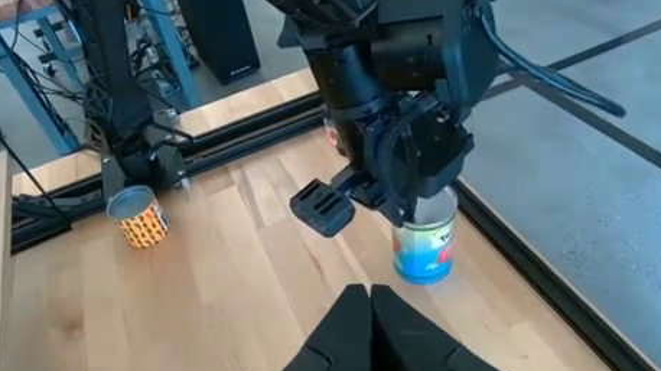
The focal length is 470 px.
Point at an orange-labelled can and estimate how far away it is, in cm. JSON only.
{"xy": [136, 212], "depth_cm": 60.9}
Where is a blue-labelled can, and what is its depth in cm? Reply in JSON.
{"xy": [425, 238], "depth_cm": 46.7}
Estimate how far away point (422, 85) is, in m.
0.306
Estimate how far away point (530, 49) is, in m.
2.426
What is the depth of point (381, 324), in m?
0.086
